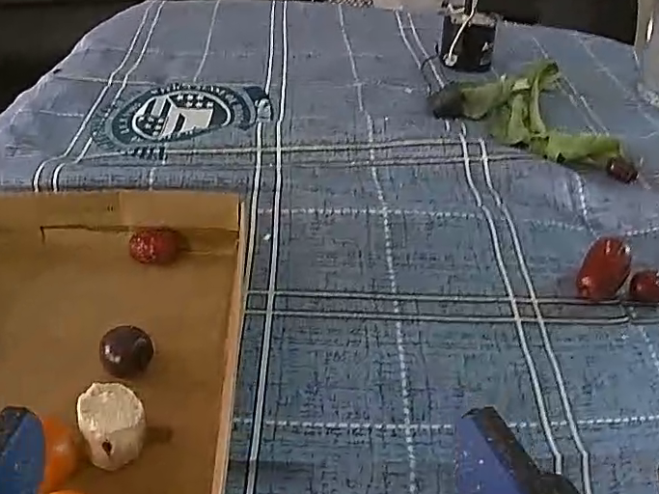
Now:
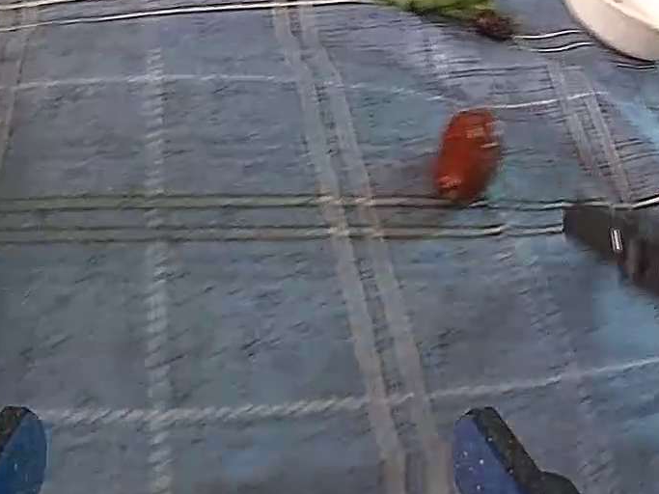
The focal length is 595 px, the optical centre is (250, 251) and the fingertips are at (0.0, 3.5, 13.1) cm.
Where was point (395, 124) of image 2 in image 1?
[551, 248]
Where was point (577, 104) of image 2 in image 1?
out of view
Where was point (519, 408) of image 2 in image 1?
[638, 433]
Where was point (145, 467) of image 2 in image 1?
[397, 458]
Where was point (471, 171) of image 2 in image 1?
[606, 280]
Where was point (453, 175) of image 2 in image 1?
[593, 282]
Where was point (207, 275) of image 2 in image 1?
[432, 344]
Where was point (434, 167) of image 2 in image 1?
[580, 278]
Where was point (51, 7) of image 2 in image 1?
[296, 153]
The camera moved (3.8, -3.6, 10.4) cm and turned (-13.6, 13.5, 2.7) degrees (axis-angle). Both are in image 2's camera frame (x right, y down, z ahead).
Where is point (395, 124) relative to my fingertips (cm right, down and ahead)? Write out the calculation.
Same point in image 1: (551, 248)
Lens distortion: too large to triangulate
Depth by eye ≈ 26.8 cm
Right of the camera ≈ 6.7 cm
Down from the camera ≈ -5.9 cm
Offset = (right, down, depth) - fingertips = (6.7, -5.9, 26.8) - (0.0, 3.5, 13.1) = (6.7, -9.4, 13.7) cm
Between the fingers? no
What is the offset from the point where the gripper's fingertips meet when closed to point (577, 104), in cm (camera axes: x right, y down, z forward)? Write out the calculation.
Same point in image 1: out of view, so can't triangulate
Depth by eye ≈ 28.8 cm
Right of the camera ≈ 18.2 cm
Down from the camera ≈ -8.2 cm
Offset = (right, down, depth) - fingertips = (18.2, -8.2, 28.8) - (0.0, 3.5, 13.1) = (18.2, -11.7, 15.7) cm
Between the fingers? no
